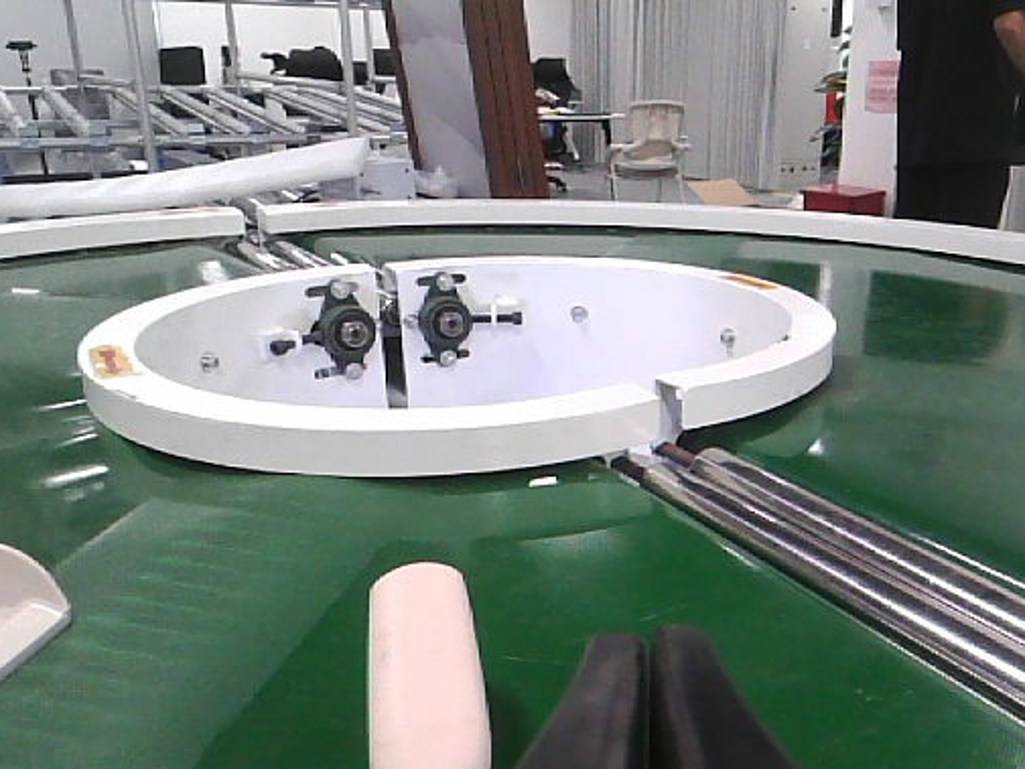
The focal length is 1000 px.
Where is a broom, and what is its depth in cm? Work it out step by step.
Position in the image: (431, 703)
Endpoints: (368, 731), (489, 725)
Span in the image = sqrt((489 - 368)^2 + (731 - 725)^2) = 121 px
True span ≈ 4.0 cm
Depth = focal length * true span / span in the image = 1000 * 4.0 / 121 = 33.1 cm
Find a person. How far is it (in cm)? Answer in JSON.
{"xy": [977, 102], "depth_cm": 287.9}
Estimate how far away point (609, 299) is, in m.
1.179
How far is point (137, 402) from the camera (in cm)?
66.9
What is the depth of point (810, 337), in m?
0.855
